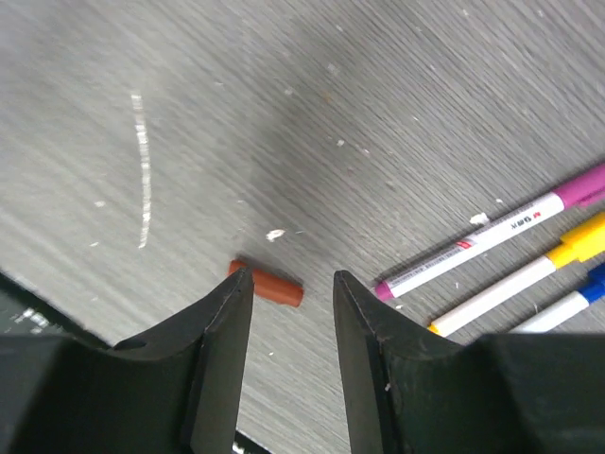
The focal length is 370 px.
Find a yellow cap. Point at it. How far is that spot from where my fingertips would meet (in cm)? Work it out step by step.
Where the fingertips would meet: at (292, 275), depth ≈ 14.9 cm
Yellow cap: at (582, 241), depth ≈ 18.2 cm
Forward = object depth - fingertip depth = 18.2 - 14.9 = 3.3 cm
Right of the fingertips ≈ 14.3 cm
Down from the fingertips ≈ -1.3 cm
Distance = √(forward² + right² + down²) = √(3.3² + 14.3² + (-1.3)²) = 14.7 cm
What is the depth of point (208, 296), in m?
0.109
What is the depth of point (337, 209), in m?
0.190
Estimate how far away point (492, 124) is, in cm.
17.7
